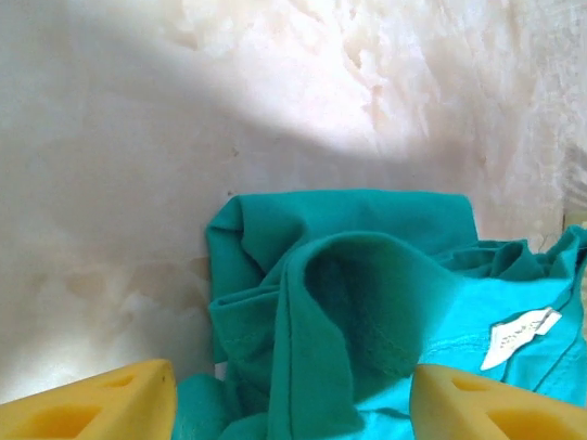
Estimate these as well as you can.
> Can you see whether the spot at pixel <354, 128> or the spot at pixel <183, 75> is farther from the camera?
spot at pixel <354, 128>
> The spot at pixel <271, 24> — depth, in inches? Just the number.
6.0
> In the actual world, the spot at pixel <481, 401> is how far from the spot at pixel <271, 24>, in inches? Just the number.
5.3
